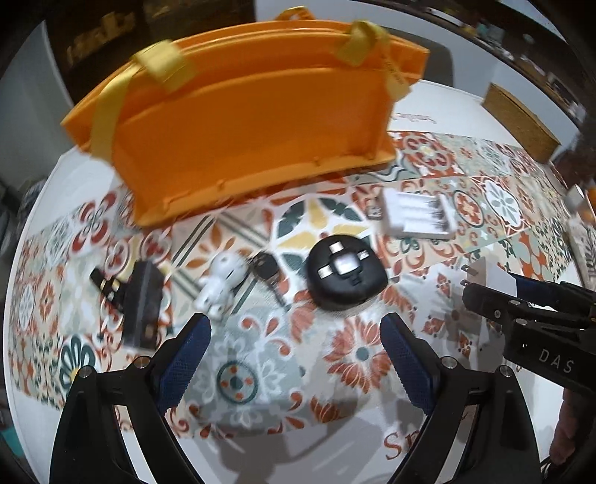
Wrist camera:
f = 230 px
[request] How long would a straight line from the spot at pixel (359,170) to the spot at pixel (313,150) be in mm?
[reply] Best guess: 61 mm.
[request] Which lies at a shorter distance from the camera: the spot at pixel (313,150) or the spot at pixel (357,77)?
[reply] Looks like the spot at pixel (357,77).
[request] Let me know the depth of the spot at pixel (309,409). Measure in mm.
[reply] The spot at pixel (309,409) sits about 131 mm away.
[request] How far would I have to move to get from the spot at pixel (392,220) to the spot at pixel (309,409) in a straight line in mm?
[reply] ~161 mm
